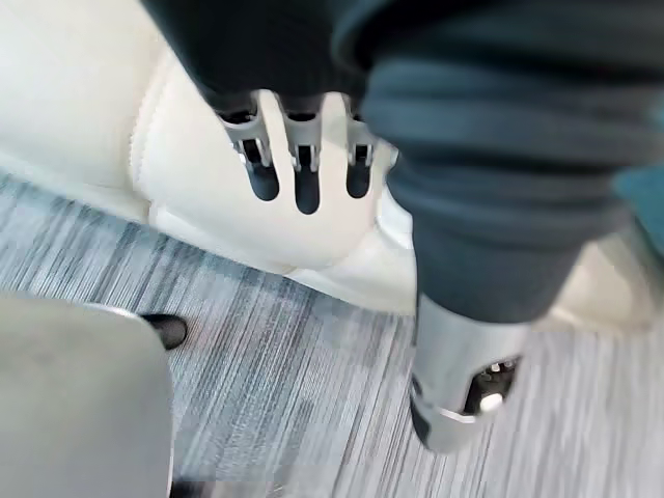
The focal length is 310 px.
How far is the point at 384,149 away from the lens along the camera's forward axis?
0.257 metres

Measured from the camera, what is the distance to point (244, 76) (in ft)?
0.240

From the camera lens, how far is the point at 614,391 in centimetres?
114.9

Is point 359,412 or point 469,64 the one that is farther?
point 359,412

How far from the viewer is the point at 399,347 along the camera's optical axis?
2.463 feet

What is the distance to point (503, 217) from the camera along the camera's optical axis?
5.3cm

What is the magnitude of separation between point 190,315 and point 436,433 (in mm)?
564

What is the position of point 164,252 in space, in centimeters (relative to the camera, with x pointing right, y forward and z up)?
(-31.3, 55.6, 0.7)

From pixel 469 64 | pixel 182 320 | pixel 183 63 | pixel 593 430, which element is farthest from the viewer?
pixel 593 430

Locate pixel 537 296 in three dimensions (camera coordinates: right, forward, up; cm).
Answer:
(3.8, 6.1, -0.8)

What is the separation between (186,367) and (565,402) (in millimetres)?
1127

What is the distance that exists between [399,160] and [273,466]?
0.701 m

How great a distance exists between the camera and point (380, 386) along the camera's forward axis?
71.9 centimetres

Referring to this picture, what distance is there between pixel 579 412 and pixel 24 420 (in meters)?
1.365

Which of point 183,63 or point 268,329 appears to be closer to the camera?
point 183,63

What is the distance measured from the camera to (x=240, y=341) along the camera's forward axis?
59.7cm

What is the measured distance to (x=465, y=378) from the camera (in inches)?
2.92

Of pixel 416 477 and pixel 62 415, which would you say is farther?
pixel 416 477

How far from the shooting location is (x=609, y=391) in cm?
113.1

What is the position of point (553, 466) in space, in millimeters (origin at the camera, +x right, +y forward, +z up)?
(646, 954, -639)

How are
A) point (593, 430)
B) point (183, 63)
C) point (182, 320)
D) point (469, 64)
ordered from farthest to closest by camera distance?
point (593, 430) → point (182, 320) → point (183, 63) → point (469, 64)

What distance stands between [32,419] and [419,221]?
211 mm

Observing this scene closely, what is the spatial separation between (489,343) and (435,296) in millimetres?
15
